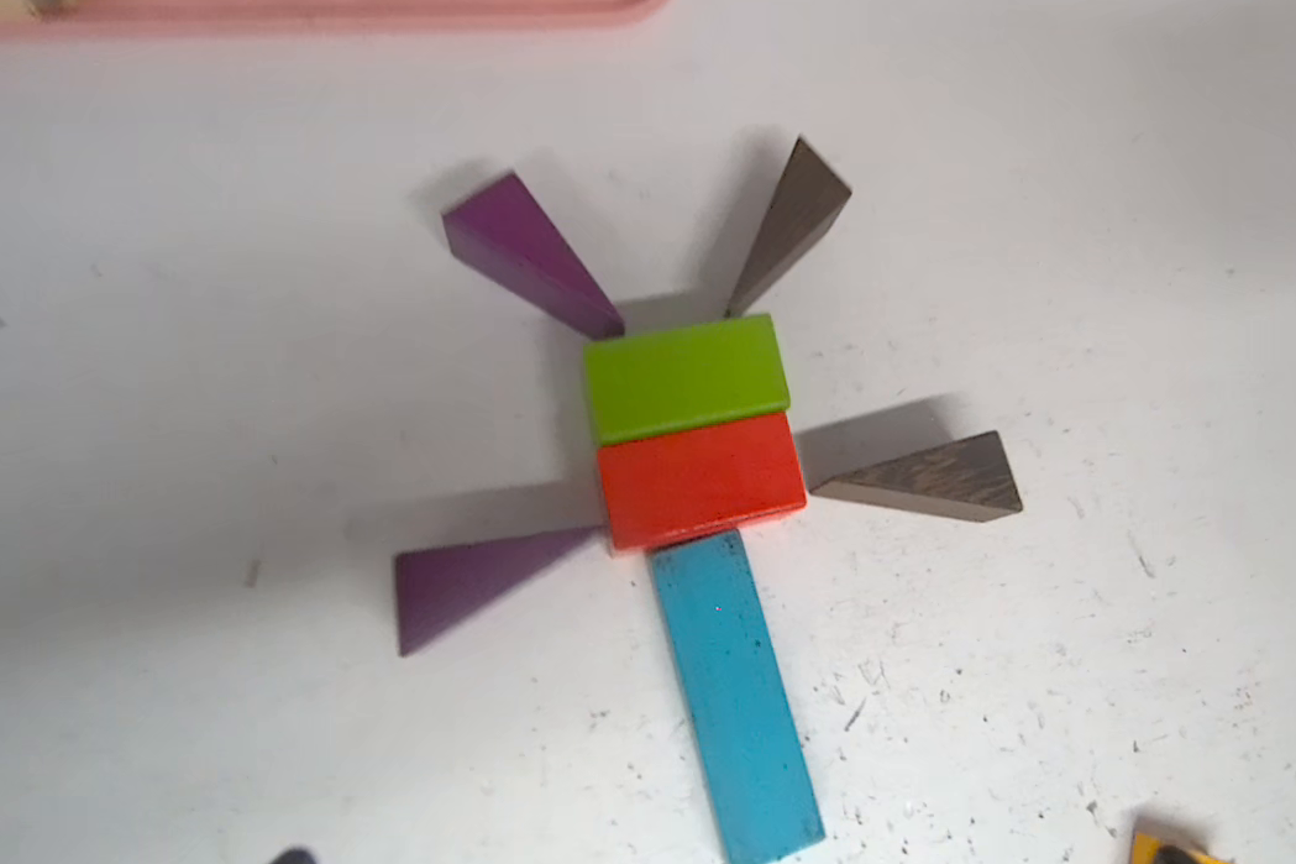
The brown wedges appear at a camera distance of 10.3in.
The picture puts the green brick at a depth of 10.0in.
For the green brick, the width is 1.2in.
Measured along its longest side, the green brick is about 2.4in.
